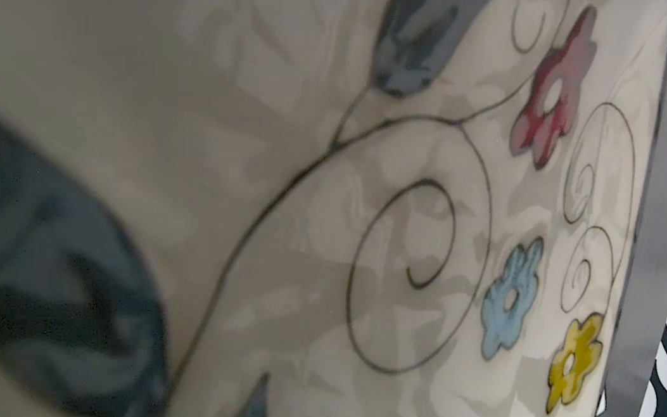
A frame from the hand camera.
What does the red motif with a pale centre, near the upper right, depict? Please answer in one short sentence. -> It depicts a flower.
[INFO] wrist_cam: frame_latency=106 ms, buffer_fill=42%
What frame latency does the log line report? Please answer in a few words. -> 106 ms
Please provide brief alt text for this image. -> Glossy pale surface decorated with flowers and spirals
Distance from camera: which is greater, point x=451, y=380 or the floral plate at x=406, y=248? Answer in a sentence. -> In this photo, of point x=451, y=380 and the floral plate at x=406, y=248, the more distant one is point x=451, y=380.
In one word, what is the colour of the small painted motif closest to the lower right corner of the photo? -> Yellow
